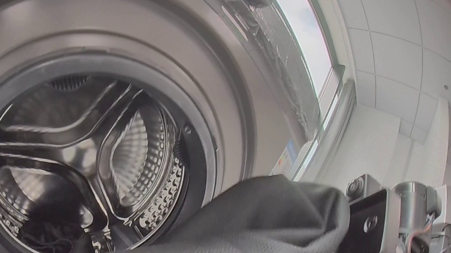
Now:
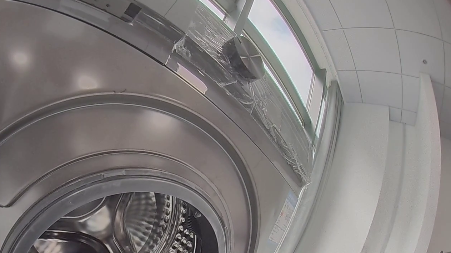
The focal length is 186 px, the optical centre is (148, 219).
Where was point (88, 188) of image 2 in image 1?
[65, 60]
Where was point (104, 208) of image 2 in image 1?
[92, 141]
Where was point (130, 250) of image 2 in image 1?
[114, 193]
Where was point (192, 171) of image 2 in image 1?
[185, 74]
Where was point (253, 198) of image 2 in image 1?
[251, 129]
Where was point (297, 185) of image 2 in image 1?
[298, 138]
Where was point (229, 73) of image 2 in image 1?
out of view
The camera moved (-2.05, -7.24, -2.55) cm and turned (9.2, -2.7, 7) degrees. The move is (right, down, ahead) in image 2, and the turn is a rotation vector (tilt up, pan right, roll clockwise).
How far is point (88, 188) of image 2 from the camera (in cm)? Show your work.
In image 1: (65, 60)
Lens distortion: too large to triangulate
Depth ~ 15.9 cm
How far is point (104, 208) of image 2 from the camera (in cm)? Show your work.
In image 1: (92, 141)
Lens distortion: too large to triangulate
Depth ~ 46.7 cm
